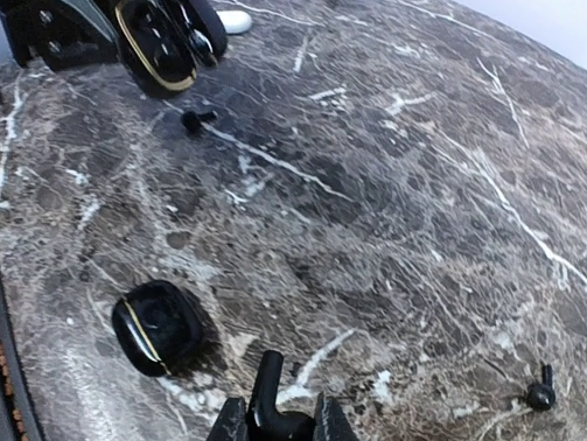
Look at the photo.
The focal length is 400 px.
> Would the marble at pixel 430,246 be more than 0.3m from the camera in this shot?
no
> How far into the scene is the black earbud at pixel 265,384, counting from the camera?
approximately 0.094m
> Checking: how far is the spot at 53,405 from my camera right now?
approximately 0.178m
> What depth does the camera see the spot at 535,56 at?
approximately 0.448m
> Depth of the spot at 96,433 from the viewer?
approximately 0.171m
